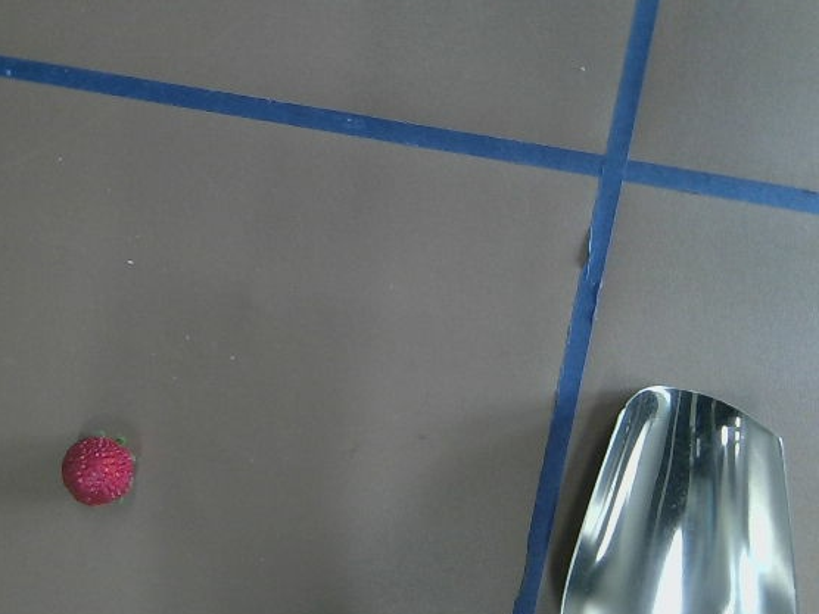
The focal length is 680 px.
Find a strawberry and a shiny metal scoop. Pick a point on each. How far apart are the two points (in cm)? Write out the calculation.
Strawberry: pixel (97, 463), depth ≈ 30.6 cm
Shiny metal scoop: pixel (679, 607), depth ≈ 30.2 cm
Gap in the image plane ≈ 26.8 cm
Depth gap = 30.6 - 30.2 = 0.4 cm
Total distance = √(gap in the image plane² + depth gap²) = √(26.8² + 0.4²) = 26.8 cm
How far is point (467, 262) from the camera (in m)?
0.316
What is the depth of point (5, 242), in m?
0.327
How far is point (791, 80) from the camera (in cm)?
30.5
